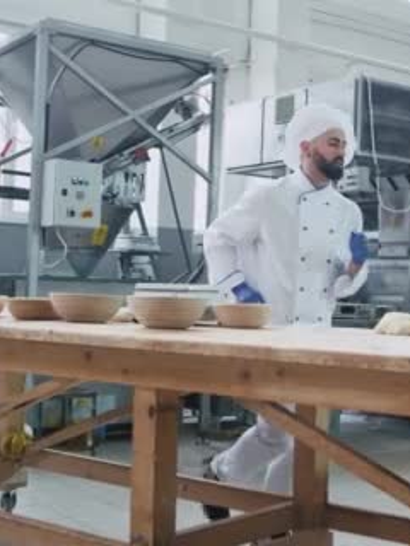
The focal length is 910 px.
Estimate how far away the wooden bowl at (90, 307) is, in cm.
213.9
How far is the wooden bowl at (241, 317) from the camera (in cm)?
206.8
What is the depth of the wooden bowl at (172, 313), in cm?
191.5
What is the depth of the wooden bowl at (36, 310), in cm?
224.8
